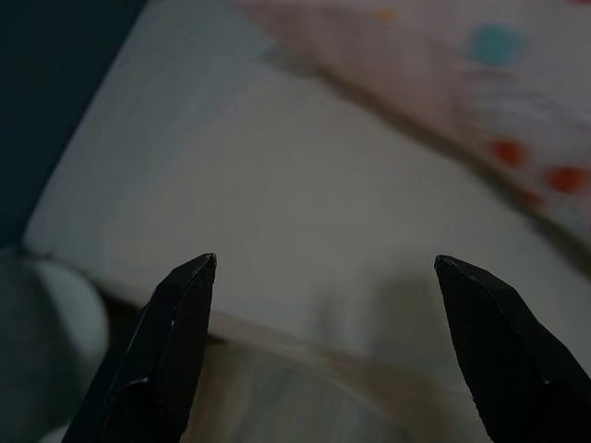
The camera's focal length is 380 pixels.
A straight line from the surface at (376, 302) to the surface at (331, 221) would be 3.1 inches long.
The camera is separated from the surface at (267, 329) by 12.0 inches.
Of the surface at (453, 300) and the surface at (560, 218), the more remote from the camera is the surface at (560, 218).
